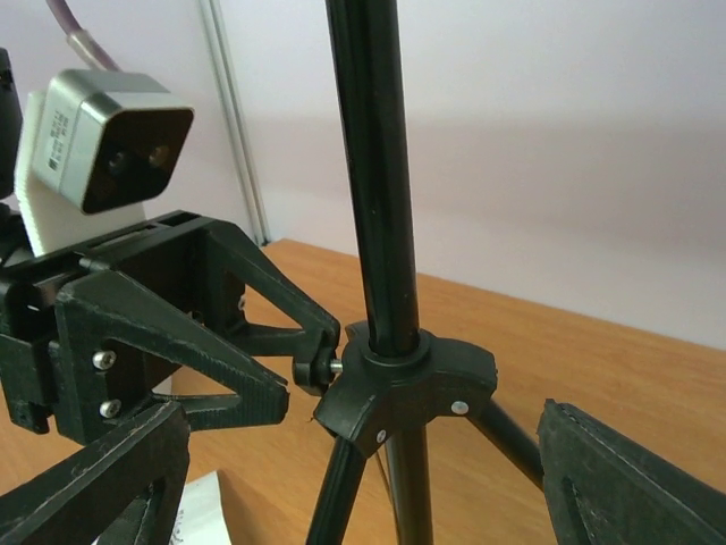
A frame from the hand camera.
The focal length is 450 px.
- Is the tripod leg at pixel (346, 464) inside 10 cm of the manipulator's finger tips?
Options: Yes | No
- Yes
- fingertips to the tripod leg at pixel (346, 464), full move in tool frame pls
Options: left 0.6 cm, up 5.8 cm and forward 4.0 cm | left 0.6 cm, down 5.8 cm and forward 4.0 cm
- left 0.6 cm, down 5.8 cm and forward 4.0 cm
